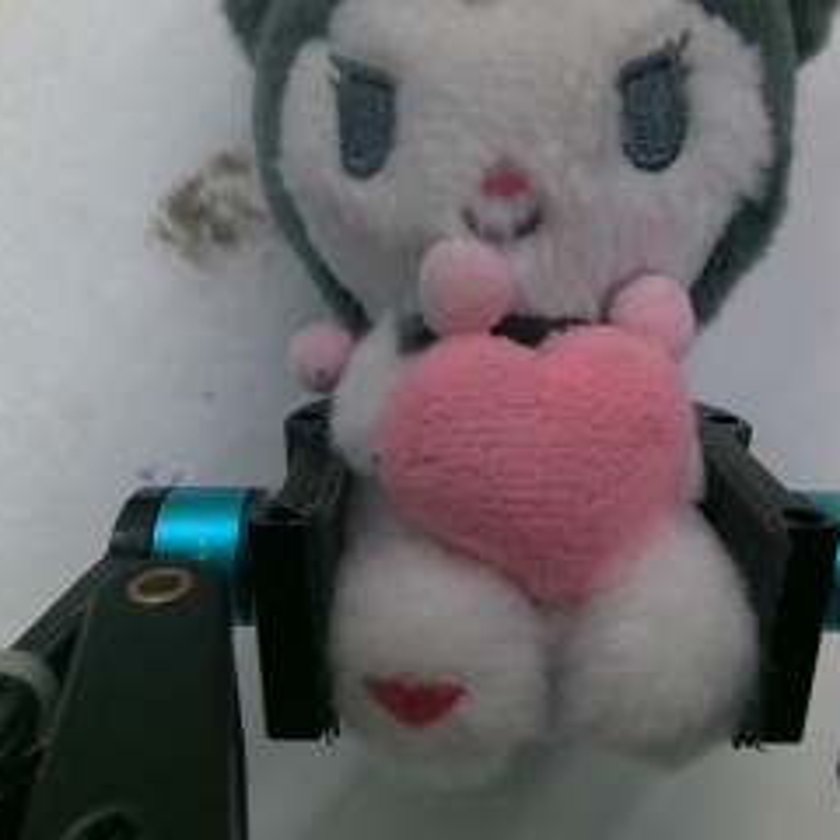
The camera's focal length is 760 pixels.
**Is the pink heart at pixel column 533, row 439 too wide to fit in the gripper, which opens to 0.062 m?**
no

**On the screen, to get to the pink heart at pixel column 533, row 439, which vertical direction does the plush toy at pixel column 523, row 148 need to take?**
down

